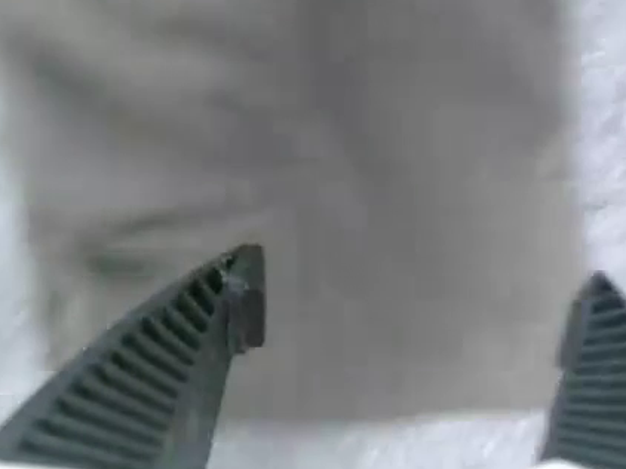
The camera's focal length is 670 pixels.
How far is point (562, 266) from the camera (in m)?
0.21
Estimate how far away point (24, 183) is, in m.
0.19
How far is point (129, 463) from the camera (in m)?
0.08
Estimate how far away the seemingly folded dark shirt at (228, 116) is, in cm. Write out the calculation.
Real size ≈ 16.2 cm
Opposite edges: (5, 136), (566, 87)
Size in pixels = √((566 − 5)² + (136 − 87)²) = 563 px
Distance = focal length × real size ÷ size in pixels = 670 × 16.2 ÷ 563 = 19.3 cm
